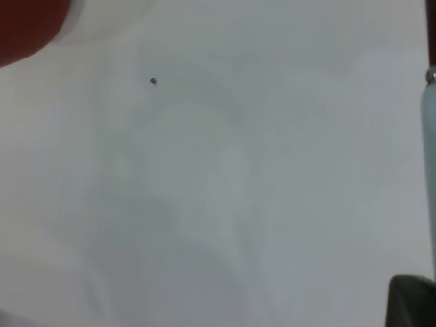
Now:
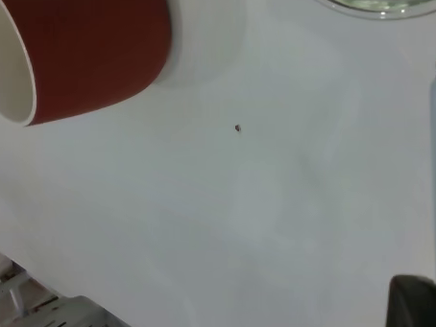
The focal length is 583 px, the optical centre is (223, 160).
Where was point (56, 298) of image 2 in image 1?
out of view
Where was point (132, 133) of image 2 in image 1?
[24, 102]
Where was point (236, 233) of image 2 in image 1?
[153, 194]
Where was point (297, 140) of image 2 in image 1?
[220, 86]
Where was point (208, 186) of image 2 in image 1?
[120, 148]
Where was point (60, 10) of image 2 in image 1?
out of view
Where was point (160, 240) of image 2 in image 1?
[62, 216]
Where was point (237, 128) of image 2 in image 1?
[152, 80]
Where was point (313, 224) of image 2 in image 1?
[238, 171]
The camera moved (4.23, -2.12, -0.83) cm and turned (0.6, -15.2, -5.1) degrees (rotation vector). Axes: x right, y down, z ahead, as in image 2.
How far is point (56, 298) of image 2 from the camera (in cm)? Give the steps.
In image 1: out of view, so can't triangulate
Depth ≈ 155.0 cm
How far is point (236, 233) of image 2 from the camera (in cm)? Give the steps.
In image 1: (153, 194)
Lens distortion: small
Without the rotation = (153, 194) rotated by (-0.6, 15.2, 5.1) degrees = (305, 201)
Parallax in x = 305 - 236 = 69 px
Pixels from centre = 305 - 223 = 82 px
Depth = (focal length × move right - pixels from centre × move ahead) / parallax = (583 × 4.23 - 82 × (-0.83)) / 69 = (2466.09 - (-68.06)) / 69 = 2534.15 / 69 = 36.7 cm
